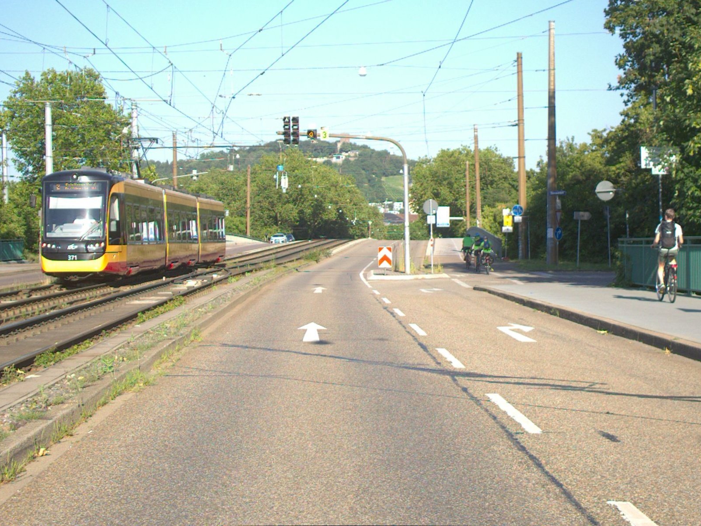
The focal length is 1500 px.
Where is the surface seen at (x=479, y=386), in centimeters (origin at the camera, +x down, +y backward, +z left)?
(127, -1554, -134)

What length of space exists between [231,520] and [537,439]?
12.9 ft

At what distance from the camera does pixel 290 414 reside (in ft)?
43.4

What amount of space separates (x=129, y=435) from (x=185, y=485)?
2.32m

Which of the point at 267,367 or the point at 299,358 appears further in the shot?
the point at 299,358

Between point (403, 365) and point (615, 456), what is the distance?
7.52 m

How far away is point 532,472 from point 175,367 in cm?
835

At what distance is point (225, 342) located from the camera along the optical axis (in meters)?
21.7

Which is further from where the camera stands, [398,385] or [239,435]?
[398,385]

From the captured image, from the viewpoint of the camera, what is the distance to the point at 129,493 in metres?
8.91

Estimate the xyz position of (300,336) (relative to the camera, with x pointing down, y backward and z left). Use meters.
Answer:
(1.11, -22.86, 0.76)

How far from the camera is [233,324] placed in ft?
85.5

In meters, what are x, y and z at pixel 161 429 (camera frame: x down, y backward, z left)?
(1.31, -11.86, 1.49)

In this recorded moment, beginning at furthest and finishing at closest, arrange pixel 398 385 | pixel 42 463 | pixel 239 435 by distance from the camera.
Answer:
pixel 398 385 → pixel 239 435 → pixel 42 463

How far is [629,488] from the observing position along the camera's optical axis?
927 centimetres

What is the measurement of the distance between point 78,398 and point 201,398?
5.45 ft

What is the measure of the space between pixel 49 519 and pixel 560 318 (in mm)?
21271

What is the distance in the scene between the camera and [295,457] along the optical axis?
1045 cm

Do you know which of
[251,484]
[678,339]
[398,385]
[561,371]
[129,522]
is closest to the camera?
[129,522]

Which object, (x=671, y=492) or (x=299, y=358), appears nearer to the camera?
(x=671, y=492)

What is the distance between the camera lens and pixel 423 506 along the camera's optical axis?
339 inches

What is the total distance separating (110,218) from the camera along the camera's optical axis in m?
46.6

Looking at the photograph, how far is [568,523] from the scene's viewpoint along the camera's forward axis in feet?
26.4
